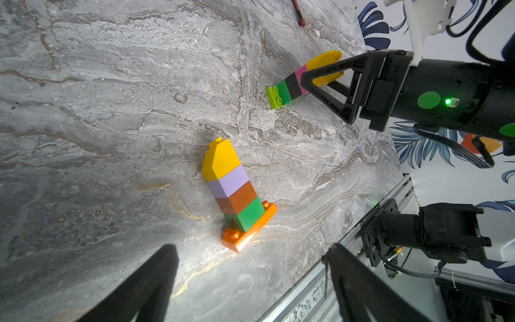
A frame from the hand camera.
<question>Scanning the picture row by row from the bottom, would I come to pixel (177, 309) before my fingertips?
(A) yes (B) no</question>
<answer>(A)</answer>
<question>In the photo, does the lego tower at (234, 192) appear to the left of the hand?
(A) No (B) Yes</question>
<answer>(B)</answer>
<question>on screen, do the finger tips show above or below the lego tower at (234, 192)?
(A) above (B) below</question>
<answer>(B)</answer>
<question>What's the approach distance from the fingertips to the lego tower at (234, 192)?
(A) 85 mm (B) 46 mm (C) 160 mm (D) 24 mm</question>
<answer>(A)</answer>
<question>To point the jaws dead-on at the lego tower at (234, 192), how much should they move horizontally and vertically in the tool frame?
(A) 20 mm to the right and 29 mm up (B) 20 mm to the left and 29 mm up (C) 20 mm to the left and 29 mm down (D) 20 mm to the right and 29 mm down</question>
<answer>(C)</answer>
